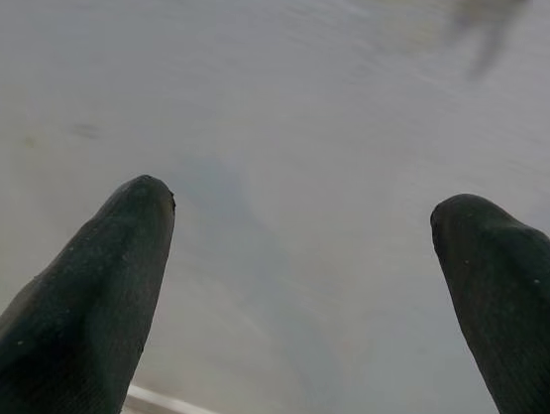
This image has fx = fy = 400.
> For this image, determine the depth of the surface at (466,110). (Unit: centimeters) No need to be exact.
About 25 cm.
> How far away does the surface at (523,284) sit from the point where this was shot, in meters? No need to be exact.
It's 0.07 m away.
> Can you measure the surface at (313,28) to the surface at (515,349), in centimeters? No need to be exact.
22 cm or so.
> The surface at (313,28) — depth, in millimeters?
I'd estimate 245 mm.
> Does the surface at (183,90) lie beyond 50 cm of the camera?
no
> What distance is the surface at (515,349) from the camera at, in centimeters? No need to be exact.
Its depth is about 7 cm.
